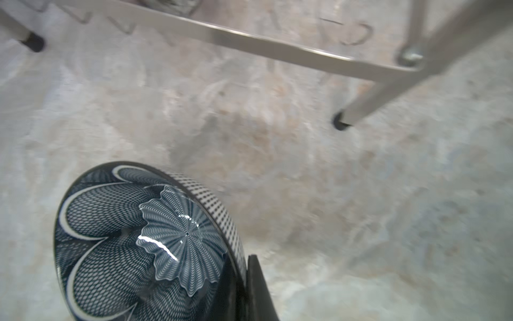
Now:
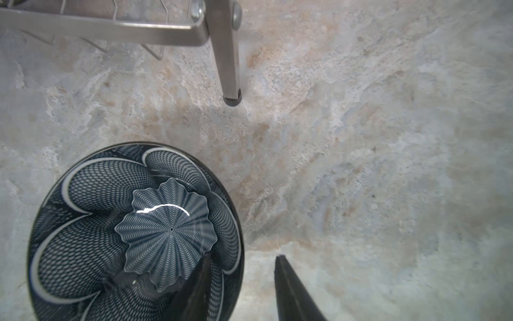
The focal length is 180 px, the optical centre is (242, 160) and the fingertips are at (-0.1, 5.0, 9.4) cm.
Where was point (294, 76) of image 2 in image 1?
[403, 110]
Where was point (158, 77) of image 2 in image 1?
[271, 94]
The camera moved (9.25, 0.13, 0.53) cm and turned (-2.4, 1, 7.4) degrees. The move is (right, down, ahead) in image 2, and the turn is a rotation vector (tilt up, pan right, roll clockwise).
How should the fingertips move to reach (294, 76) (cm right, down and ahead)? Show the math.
Same point in image 1: (403, 110)
Lens distortion: small
Corrected for the turn = (403, 110) rotated by (2.4, -1, -7.4) degrees = (392, 82)
Shift in x = 392 - 294 = 98 px
Pixels from centre = 392 - 242 = 150 px
Depth = (focal length × move right - pixels from centre × move ahead) / shift = (180 × 9.25 - 150 × 0.53) / 98 = (1665 - 79.5) / 98 = 1585.5 / 98 = 16.2 cm
Right of the camera ≈ 4.7 cm
Down from the camera ≈ -7.0 cm
Offset = (right, down, depth) - fingertips = (4.7, -7.0, 16.2) - (-0.1, 5.0, 9.4) = (4.8, -12.0, 6.8) cm
Between the fingers? no
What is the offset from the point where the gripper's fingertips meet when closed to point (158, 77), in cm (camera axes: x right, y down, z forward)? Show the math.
Same point in image 1: (271, 94)
Lens distortion: small
Corrected for the turn = (271, 94) rotated by (2.4, -1, -7.4) degrees = (259, 82)
Shift in x = 259 - 158 = 101 px
Pixels from centre = 259 - 242 = 17 px
Depth = (focal length × move right - pixels from centre × move ahead) / shift = (180 × 9.25 - 17 × 0.53) / 101 = (1665 - 9.01) / 101 = 1655.99 / 101 = 16.4 cm
Right of the camera ≈ -7.6 cm
Down from the camera ≈ -7.0 cm
Offset = (right, down, depth) - fingertips = (-7.6, -7.0, 16.4) - (-0.1, 5.0, 9.4) = (-7.5, -12.0, 7.0) cm
Between the fingers? no
